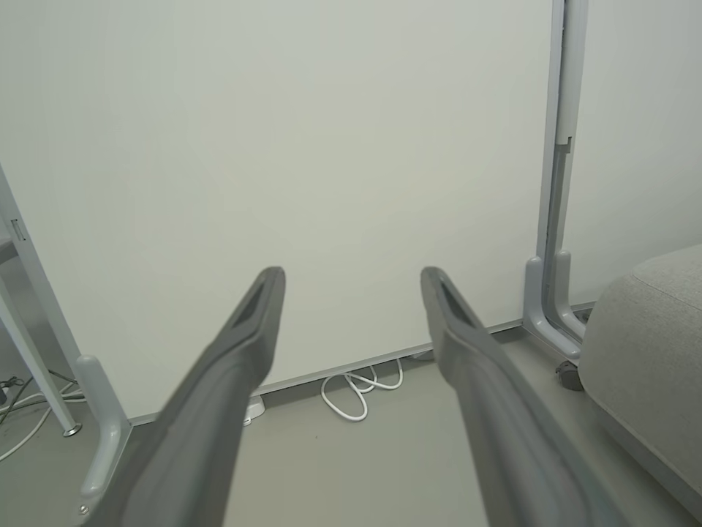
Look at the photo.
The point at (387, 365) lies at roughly 0.91 meters from the camera.
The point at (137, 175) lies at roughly 0.59 meters from the camera.
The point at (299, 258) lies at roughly 0.70 meters from the camera.
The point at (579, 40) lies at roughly 0.65 meters from the camera.
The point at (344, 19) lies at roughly 0.57 meters from the camera.
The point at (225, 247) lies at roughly 0.67 meters from the camera.
